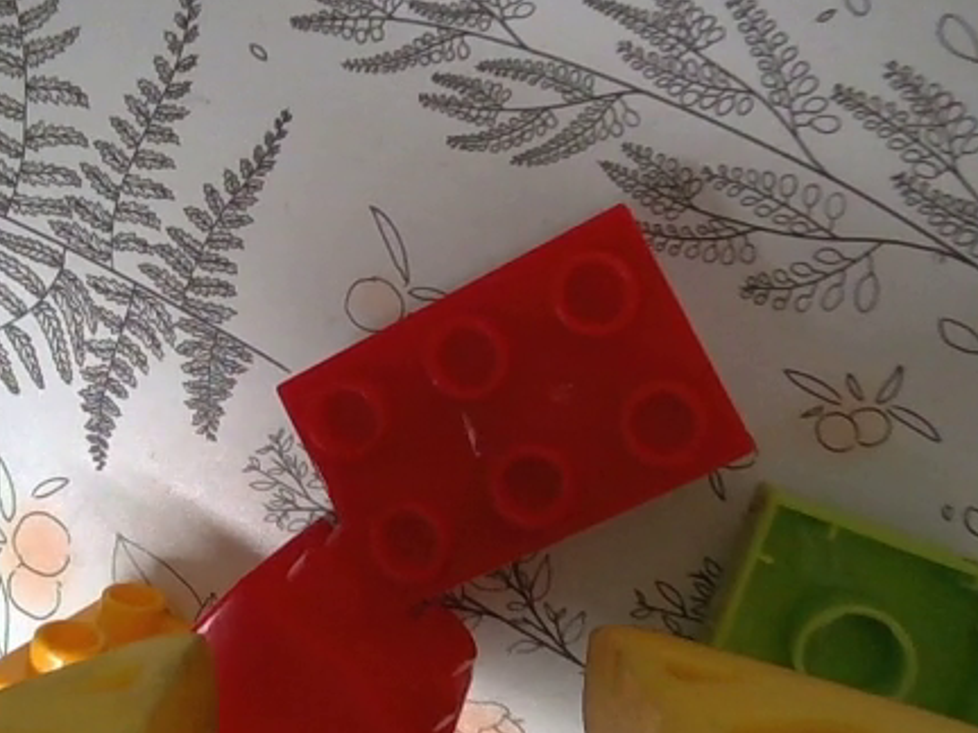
### Turning the picture a quarter turn counterclockwise, is the small red plastic building brick at pixel <551, 397> then below or above the green lego at pixel <847, 600>?
Below.

### Looking from the camera, where would a wedge on the green lego at pixel <847, 600> stop it from drifting sideways into the small red plastic building brick at pixel <551, 397>, left or right?
Left.

